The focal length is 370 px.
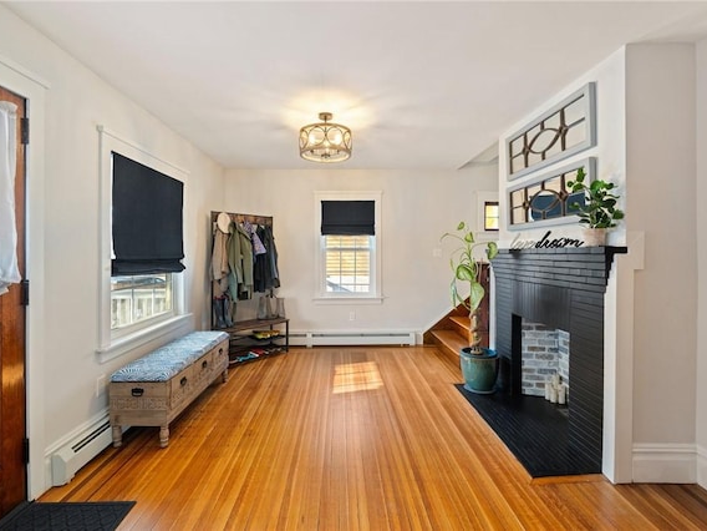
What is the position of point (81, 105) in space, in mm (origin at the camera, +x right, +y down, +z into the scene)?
(-1665, -980, 2276)

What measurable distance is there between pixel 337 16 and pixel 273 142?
7.02 feet

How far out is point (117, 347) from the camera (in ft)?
8.44

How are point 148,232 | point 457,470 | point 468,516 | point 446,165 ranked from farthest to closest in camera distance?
point 446,165 → point 148,232 → point 457,470 → point 468,516

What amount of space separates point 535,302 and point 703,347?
961mm

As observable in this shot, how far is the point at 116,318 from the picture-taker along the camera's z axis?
274 cm

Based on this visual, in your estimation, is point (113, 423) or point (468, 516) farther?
point (113, 423)

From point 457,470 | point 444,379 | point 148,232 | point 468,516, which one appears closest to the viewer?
point 468,516

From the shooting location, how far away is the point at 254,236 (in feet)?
15.1

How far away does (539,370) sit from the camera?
125 inches

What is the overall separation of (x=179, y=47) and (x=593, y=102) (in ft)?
8.07

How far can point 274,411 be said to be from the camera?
299cm

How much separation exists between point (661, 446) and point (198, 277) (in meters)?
4.11

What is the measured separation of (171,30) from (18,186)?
1087 millimetres

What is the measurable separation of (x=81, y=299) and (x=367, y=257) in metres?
3.45

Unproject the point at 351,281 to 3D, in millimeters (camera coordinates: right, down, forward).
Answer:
(-23, 220, 5157)

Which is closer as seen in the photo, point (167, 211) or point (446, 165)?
point (167, 211)

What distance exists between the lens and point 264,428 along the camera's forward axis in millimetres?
2705

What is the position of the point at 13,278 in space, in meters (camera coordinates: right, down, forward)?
(-1.62, 0.06, 1.77)

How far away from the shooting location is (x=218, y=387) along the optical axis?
3.57 metres

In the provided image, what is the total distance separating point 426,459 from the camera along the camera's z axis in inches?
89.3

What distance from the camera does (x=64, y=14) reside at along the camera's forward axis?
5.90 feet

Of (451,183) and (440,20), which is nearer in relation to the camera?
(440,20)
